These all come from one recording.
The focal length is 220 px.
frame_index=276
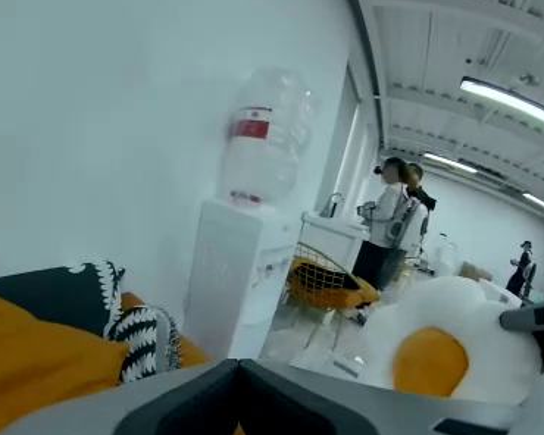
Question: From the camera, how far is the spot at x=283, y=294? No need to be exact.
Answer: About 1.8 m.

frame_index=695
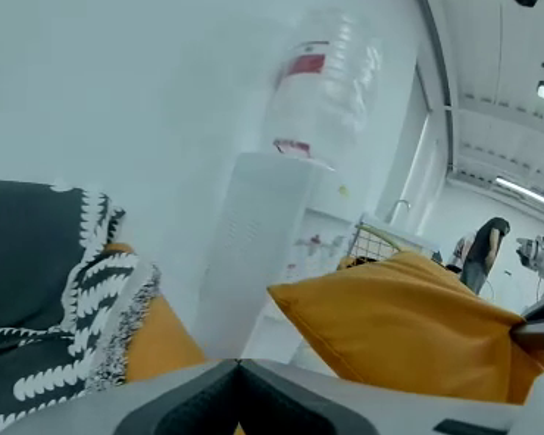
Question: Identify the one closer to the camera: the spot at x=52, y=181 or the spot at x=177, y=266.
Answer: The spot at x=52, y=181 is closer.

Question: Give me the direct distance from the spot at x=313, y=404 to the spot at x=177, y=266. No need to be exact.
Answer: About 0.6 m, straight-line.

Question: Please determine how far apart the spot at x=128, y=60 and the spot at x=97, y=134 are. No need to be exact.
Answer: Roughly 0.2 m in a straight line.

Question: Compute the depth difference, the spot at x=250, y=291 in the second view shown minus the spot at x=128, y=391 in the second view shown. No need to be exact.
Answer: 0.5 m behind.

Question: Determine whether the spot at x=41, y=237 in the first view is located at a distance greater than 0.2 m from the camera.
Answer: Yep

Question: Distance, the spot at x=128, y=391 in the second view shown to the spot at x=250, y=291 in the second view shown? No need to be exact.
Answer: Around 0.5 m, point to point.

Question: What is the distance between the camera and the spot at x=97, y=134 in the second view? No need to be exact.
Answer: Maybe 0.4 m.

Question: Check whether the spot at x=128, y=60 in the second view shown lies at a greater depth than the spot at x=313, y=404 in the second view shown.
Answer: Yep

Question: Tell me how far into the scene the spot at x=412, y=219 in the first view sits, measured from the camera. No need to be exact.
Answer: Depth: 1.7 m.

